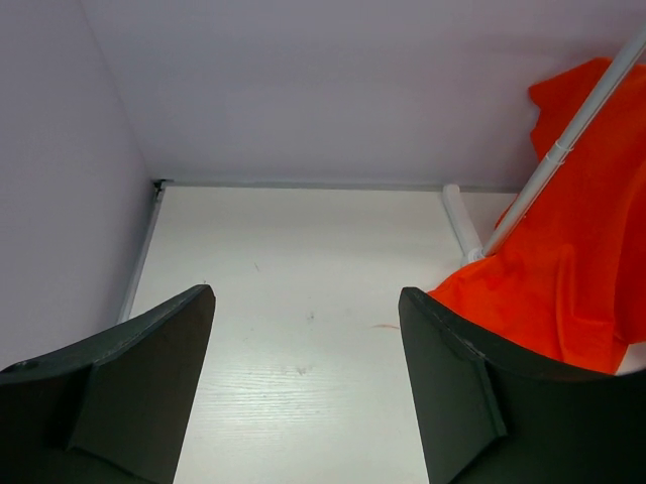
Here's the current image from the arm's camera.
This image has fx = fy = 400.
[request] Between the surface at (531, 281) and the surface at (225, 430), how far is it? Use cm. Just the number.
[reply] 52.6
[request] Is the surface at (36, 462) or the surface at (225, 430) the nearer one?
[reply] surface at (36, 462)
[request] Could you check if the surface at (531, 281) is closer to the camera than 30 cm? True or false?
[reply] False
